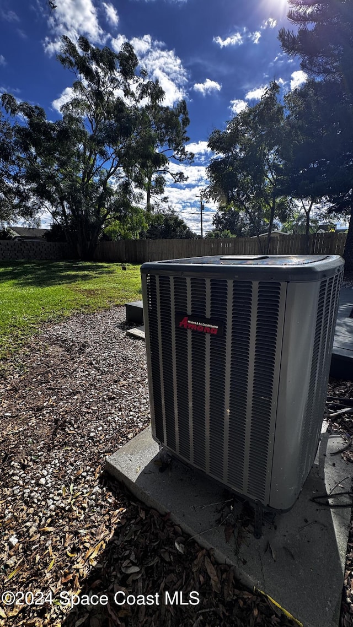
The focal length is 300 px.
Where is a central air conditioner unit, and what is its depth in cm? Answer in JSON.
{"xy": [241, 366], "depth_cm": 110.2}
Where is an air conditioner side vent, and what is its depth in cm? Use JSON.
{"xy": [262, 385], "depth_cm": 109.2}
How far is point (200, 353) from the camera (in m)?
1.14
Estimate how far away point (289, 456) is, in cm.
110.1
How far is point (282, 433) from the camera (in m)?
1.09
